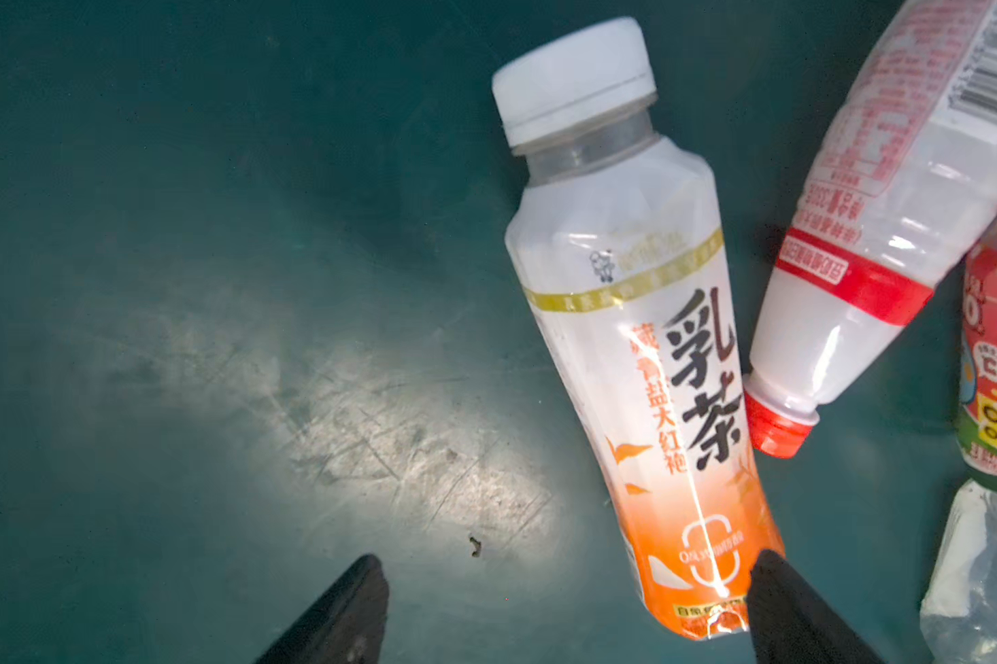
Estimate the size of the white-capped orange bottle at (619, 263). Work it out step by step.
Physical size: about 17.5 cm
Edges: (576, 32), (690, 637)
Size in pixels = sqrt((690 - 576)^2 + (637 - 32)^2) = 616 px
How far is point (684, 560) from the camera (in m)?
0.144
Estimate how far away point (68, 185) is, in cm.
11.6
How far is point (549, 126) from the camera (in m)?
0.105
